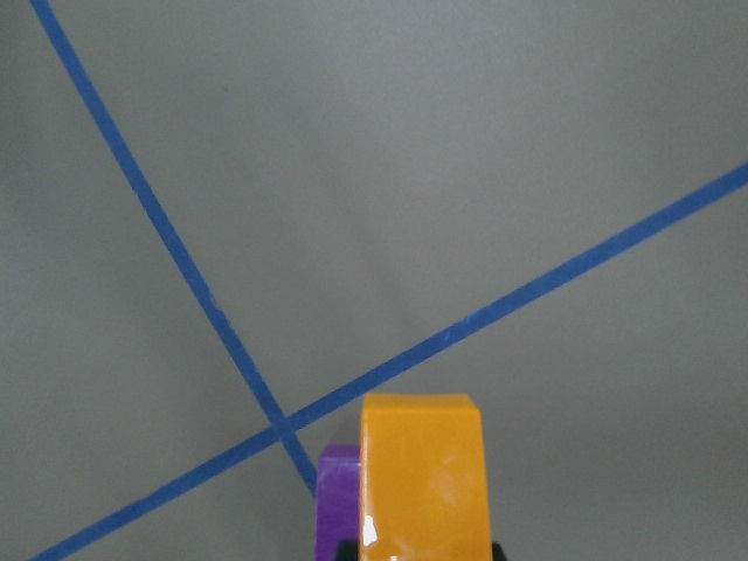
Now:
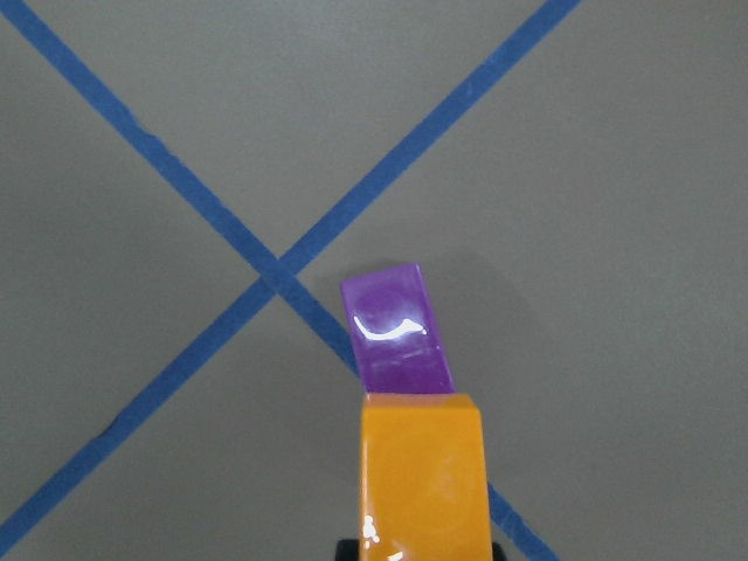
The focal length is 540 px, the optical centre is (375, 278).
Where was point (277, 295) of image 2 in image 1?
[279, 441]
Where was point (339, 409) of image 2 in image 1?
[303, 530]
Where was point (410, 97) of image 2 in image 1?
[403, 331]
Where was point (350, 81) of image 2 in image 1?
[363, 308]
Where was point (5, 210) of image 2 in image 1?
[114, 334]
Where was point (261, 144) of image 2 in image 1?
[292, 336]
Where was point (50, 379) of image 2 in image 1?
[120, 453]
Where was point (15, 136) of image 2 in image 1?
[131, 286]
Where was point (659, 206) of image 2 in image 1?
[564, 457]
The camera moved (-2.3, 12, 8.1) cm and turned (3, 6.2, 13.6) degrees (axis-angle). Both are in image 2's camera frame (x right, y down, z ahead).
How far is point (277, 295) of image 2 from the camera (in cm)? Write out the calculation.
Same point in image 1: (279, 441)
Lens distortion: small
With the camera's turn undone = (279, 441) rotated by (-3, -6.2, -13.6) degrees = (262, 502)
Shift in y = 502 - 295 = 207 px
Pixels from centre = 502 - 278 = 224 px
Depth = (focal length × move down - pixels from centre × move ahead) / shift = (540 × 12 - 224 × 8.1) / 207 = (6480 - 1814.4) / 207 = 4665.6 / 207 = 22.5 cm
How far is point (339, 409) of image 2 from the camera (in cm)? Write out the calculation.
Same point in image 1: (303, 530)
Lens distortion: small
With the camera's turn undone = (303, 530) rotated by (-3, -6.2, -13.6) degrees = (308, 587)
Shift in y = 587 - 409 = 178 px
Pixels from centre = 587 - 278 = 309 px
Depth = (focal length × move down - pixels from centre × move ahead) / shift = (540 × 12 - 309 × 8.1) / 178 = (6480 - 2502.9) / 178 = 3977.1 / 178 = 22.3 cm
